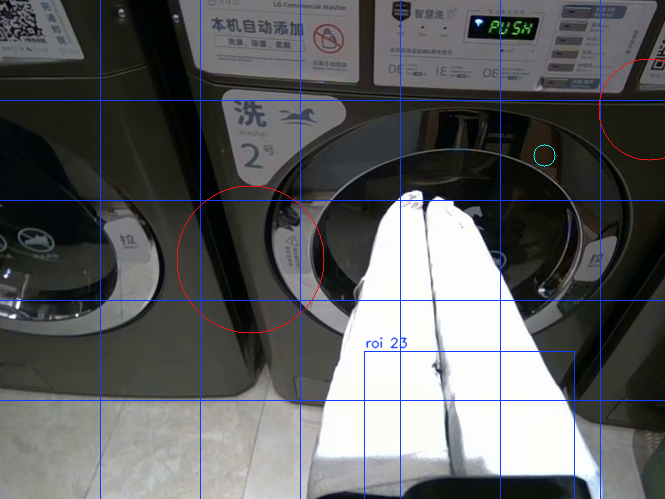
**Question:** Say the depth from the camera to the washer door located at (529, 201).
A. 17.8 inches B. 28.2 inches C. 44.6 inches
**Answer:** B

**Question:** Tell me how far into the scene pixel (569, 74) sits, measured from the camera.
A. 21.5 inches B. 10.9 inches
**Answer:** A

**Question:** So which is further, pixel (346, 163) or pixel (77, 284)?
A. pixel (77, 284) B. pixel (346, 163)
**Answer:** A

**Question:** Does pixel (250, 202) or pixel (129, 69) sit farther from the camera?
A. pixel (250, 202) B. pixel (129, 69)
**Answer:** A

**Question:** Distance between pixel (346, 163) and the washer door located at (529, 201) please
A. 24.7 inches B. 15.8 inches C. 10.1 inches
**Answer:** C

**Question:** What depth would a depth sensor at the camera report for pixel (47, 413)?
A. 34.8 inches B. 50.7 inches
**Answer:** B

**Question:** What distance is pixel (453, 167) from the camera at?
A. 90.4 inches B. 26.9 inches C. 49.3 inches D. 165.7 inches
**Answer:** B

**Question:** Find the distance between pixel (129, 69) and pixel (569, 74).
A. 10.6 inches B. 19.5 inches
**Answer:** B

